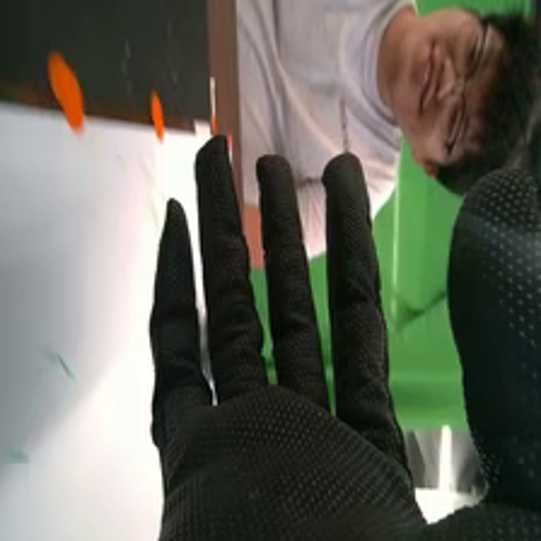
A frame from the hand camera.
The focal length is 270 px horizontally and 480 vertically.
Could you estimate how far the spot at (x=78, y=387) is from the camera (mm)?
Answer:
149mm
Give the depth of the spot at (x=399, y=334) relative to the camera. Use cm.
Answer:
139.9cm
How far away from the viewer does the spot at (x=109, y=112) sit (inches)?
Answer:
6.8in
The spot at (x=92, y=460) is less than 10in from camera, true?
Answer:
yes
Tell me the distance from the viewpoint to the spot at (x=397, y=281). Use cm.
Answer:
138.0cm
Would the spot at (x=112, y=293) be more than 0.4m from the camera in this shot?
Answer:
no
